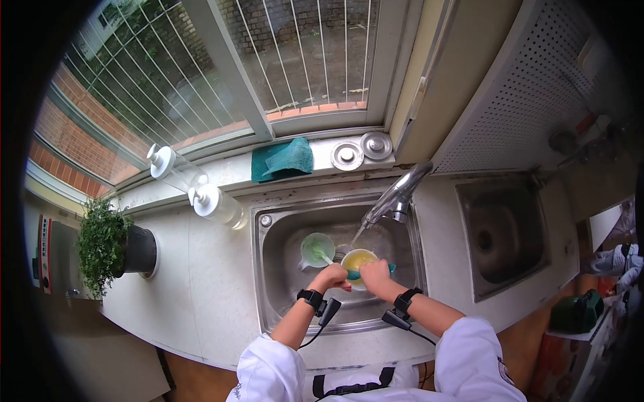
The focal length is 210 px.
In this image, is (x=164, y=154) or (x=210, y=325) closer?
(x=164, y=154)

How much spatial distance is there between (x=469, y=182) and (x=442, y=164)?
0.631ft

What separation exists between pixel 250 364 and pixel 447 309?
0.39 meters

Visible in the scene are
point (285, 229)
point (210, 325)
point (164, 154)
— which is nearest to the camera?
point (164, 154)

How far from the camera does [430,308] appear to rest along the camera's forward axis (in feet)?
1.14

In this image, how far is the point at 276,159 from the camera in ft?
1.63

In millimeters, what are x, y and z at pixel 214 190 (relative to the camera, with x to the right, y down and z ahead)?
(-306, -47, 441)

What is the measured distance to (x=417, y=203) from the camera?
59.1cm

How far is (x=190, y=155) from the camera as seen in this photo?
483 mm

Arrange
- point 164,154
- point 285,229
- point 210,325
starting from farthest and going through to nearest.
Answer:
point 285,229 > point 210,325 > point 164,154

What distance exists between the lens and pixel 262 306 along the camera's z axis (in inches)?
21.10

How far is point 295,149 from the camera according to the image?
0.48m

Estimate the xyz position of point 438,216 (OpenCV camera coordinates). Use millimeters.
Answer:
(306, 22, 583)

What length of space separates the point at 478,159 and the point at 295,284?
726 mm

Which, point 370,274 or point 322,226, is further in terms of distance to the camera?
point 322,226

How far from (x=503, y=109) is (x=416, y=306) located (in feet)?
1.43

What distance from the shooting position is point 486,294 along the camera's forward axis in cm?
49.8

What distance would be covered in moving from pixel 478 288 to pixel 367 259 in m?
0.38

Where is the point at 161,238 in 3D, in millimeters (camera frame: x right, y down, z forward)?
(-709, 117, 590)

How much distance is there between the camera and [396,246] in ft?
2.30

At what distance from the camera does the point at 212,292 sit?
1.769 ft

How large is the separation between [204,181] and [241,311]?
1.375 feet
